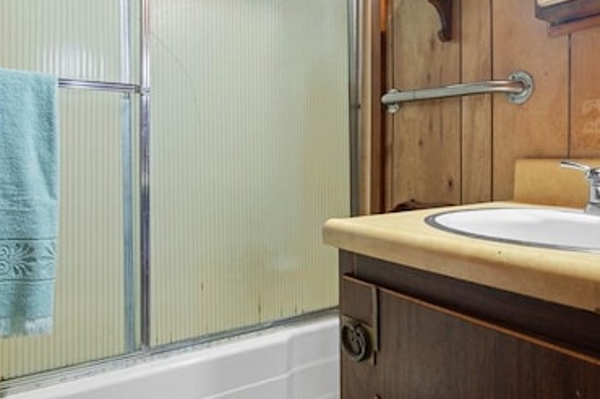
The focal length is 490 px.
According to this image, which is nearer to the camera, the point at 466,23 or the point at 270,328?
the point at 466,23

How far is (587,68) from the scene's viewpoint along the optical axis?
0.93 m

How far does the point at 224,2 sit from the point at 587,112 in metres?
0.95

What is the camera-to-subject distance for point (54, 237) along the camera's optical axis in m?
1.11

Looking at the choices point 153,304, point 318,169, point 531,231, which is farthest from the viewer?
point 318,169

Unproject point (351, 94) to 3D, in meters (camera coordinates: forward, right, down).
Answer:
(1.56, 0.17, -0.34)

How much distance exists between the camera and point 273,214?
1.44 m

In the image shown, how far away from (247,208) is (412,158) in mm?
490

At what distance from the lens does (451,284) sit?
1.90ft

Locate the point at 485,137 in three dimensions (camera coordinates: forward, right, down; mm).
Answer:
(1152, 454, -153)

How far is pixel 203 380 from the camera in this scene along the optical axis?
51.8 inches

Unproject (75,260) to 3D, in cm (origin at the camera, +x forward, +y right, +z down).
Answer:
(119, -51, 13)

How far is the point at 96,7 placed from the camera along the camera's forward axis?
1.16 metres

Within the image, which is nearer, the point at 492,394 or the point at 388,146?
the point at 492,394

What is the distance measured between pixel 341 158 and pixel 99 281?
2.49 ft

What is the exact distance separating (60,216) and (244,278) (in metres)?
0.49

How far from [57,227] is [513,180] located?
102 cm

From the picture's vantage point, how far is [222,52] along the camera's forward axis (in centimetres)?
133

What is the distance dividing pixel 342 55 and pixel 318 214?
52 centimetres

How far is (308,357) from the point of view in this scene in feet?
4.83

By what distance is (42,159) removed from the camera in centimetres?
110

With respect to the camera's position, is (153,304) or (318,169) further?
(318,169)

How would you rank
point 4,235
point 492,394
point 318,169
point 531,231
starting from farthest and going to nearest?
point 318,169, point 4,235, point 531,231, point 492,394
